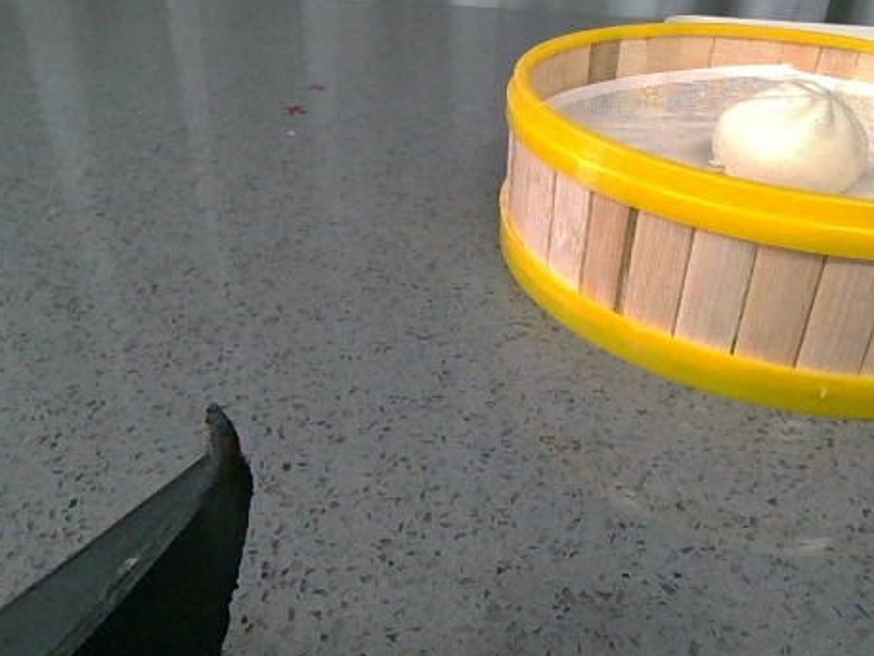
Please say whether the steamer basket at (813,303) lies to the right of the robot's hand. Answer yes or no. yes
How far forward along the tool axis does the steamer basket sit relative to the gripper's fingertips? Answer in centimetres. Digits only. 10.2
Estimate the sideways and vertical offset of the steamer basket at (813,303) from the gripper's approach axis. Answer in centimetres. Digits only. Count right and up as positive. (7.9, -3.2)
